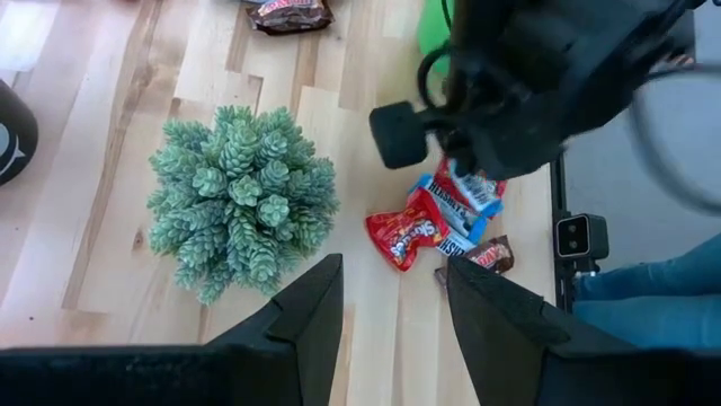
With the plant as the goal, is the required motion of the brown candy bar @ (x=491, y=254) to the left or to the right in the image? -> left
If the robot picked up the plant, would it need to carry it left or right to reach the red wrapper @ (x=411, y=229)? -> right
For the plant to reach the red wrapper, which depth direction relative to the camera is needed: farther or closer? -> farther
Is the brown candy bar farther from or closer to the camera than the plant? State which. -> farther
